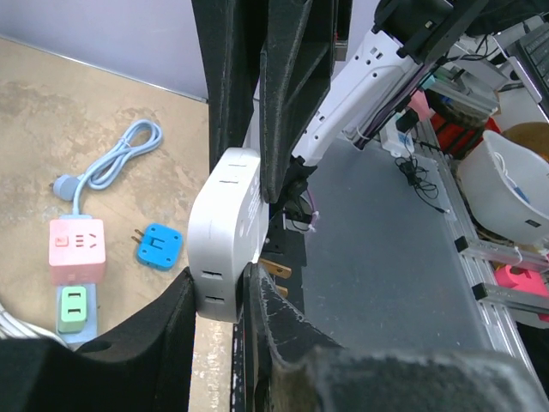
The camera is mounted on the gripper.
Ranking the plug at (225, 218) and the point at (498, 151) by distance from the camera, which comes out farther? point at (498, 151)
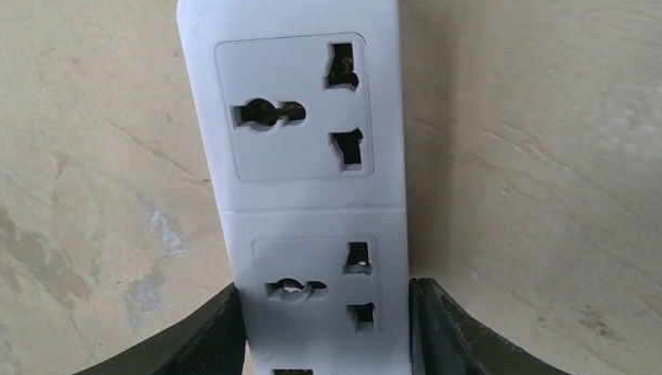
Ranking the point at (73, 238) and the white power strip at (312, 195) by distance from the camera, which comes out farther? point at (73, 238)
